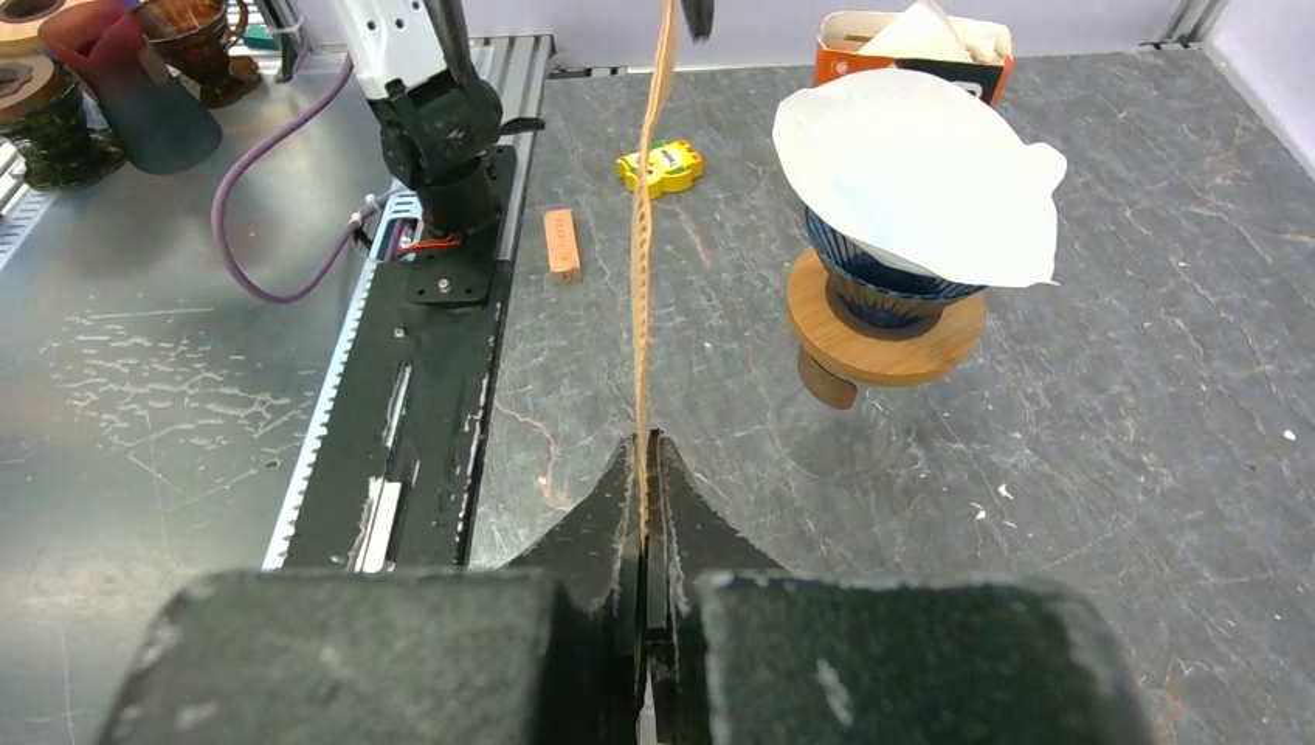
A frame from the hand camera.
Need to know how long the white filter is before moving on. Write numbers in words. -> Eleven centimetres.
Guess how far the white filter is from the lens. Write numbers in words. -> Twenty-six centimetres.
